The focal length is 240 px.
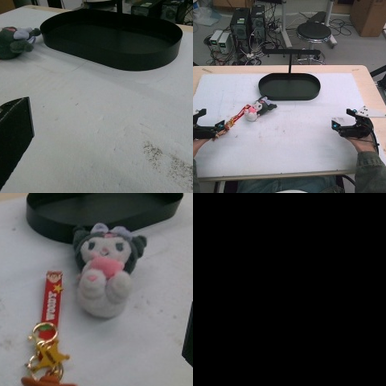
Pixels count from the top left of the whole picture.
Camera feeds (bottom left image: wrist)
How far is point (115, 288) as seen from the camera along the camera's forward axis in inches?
8.57

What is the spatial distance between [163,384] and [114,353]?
0.046m

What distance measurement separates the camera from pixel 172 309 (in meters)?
0.282

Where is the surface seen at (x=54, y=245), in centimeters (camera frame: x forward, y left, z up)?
(32.8, 5.9, 6.1)

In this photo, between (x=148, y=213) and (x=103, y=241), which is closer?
(x=103, y=241)

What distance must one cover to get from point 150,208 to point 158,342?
299 mm

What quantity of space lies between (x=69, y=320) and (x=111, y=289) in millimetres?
54

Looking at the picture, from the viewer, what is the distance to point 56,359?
194 millimetres

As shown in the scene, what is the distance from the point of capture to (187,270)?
0.343m

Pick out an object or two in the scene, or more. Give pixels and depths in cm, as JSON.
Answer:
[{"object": "small grey-and-white plush", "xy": [104, 272], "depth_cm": 22.4}, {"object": "red strap", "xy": [52, 297], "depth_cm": 24.3}]

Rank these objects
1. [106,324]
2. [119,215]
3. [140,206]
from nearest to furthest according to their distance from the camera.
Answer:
[106,324] < [119,215] < [140,206]

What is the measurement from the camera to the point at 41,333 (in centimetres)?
21.4

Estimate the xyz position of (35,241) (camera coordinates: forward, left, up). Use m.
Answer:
(0.327, 0.085, 0.068)

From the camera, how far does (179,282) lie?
31.9cm

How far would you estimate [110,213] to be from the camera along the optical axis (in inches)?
16.60

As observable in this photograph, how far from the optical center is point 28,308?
238mm

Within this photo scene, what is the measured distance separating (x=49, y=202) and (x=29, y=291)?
0.219 m

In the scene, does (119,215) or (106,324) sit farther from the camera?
(119,215)
